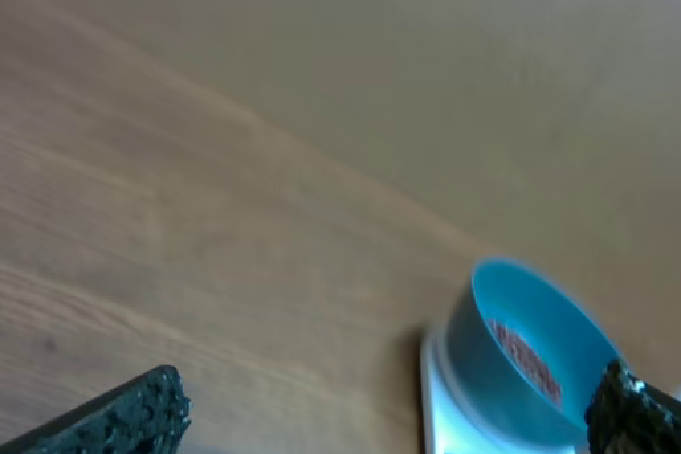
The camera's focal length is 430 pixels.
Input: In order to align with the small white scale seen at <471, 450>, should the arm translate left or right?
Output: right
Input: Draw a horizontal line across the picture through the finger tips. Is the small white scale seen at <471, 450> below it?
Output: yes
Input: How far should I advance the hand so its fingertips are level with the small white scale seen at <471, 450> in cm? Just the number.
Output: 14.4
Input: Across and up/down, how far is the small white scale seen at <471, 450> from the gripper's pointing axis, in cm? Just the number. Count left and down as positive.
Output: -5.4, 20.6
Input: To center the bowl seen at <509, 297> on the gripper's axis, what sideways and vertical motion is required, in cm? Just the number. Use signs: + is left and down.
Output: -10.7, 16.1
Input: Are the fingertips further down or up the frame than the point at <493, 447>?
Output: up
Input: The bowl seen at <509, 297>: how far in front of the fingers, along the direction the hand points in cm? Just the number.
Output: 27.8
